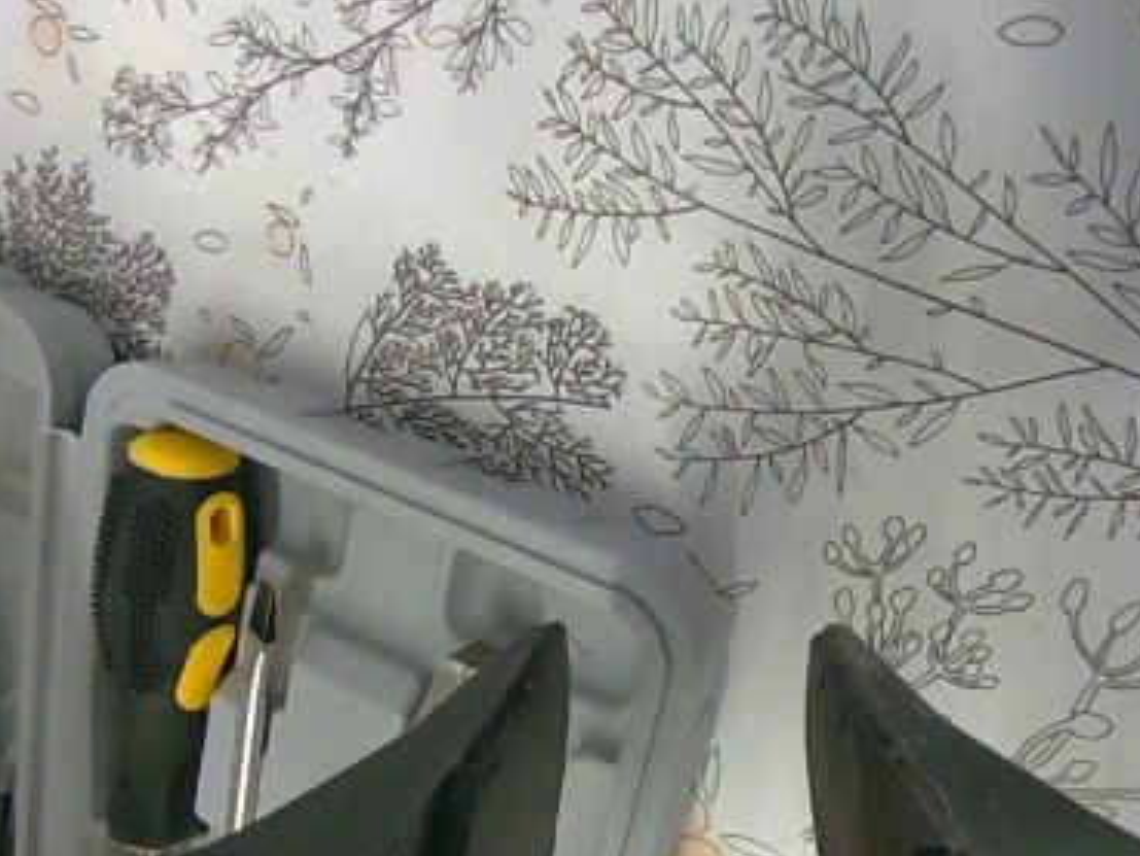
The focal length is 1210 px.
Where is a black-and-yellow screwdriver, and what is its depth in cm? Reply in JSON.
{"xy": [174, 536], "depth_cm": 20.3}
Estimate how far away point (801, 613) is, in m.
0.188
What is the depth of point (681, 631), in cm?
18.0
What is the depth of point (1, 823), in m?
0.271
